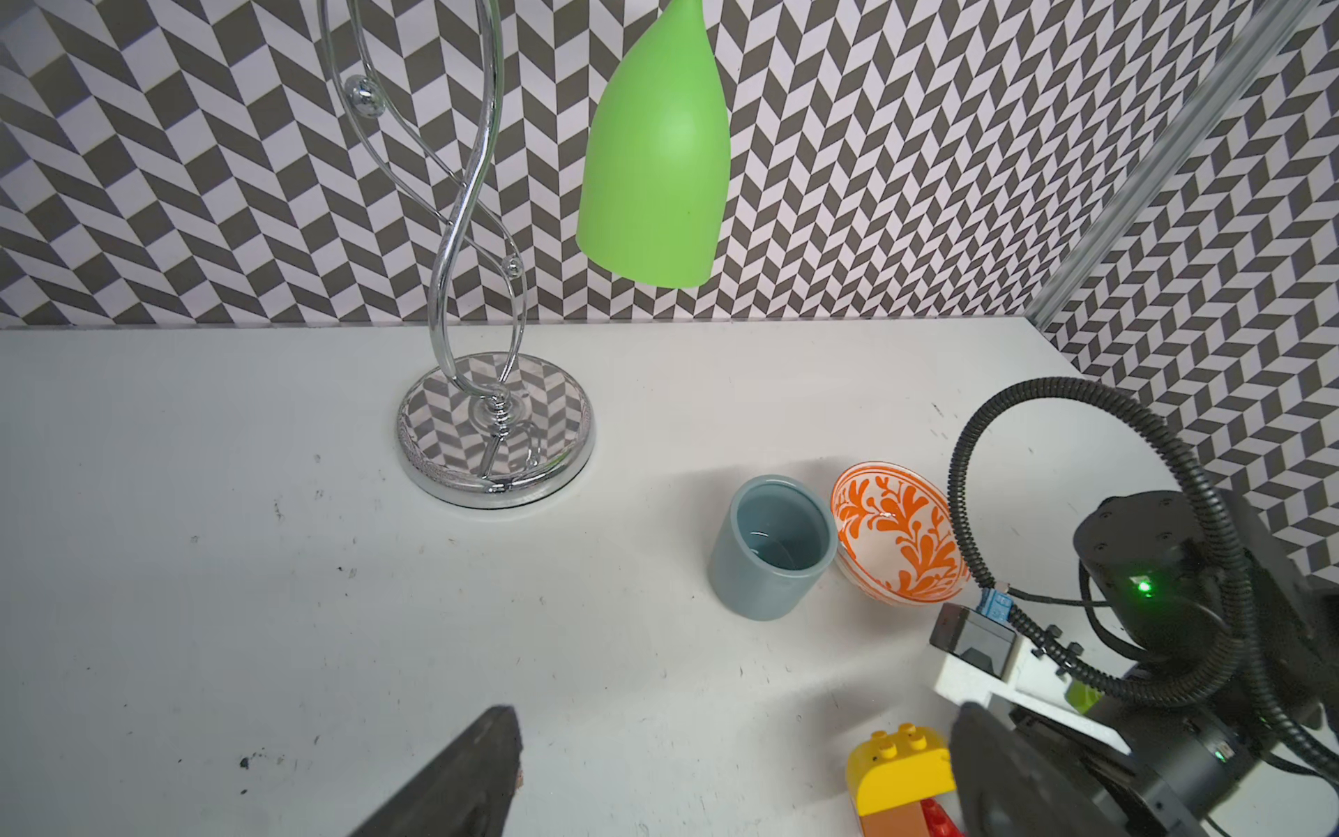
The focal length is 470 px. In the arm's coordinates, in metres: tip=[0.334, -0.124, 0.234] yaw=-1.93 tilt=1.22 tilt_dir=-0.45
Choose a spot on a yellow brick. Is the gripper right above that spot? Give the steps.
Yellow brick: pixel (902, 768)
Where the gripper would land: (622, 836)
Offset right in the picture ~ 0.140 m
Offset up in the picture ~ 0.025 m
Picture right, in the arm's axes = (cos(yaw), sin(yaw)) = (cos(-1.93), sin(-1.93)) = (-0.352, -0.936)
Picture up, in the arm's axes = (-sin(yaw), cos(yaw)) = (0.936, -0.352)
Move = offset right * picture right + offset up * picture up = 0.140 * (-0.352, -0.936) + 0.025 * (0.936, -0.352) = (-0.026, -0.140) m
Goal = tip + move = (0.334, -0.124) + (-0.026, -0.140) = (0.308, -0.264) m
Distance to move = sqrt((-0.026)**2 + (-0.140)**2) = 0.142 m
Lined up (within 0.02 m)? 0.142 >= 0.02, so no
